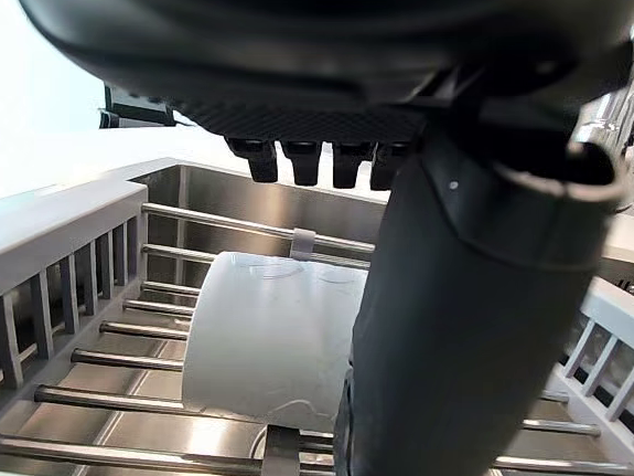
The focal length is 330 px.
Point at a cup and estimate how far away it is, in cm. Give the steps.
Location: (273, 337)
Edge pixels: (256, 418), (285, 259)
Size in the image = √((285 - 256)² + (418 - 259)²) = 162 px
Actual size ≈ 6.2 cm
Distance = focal length × actual size / size in the image = 330 × 6.2 / 162 = 12.6 cm
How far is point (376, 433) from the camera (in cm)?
6.0
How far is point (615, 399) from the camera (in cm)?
19.3
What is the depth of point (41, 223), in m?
0.15
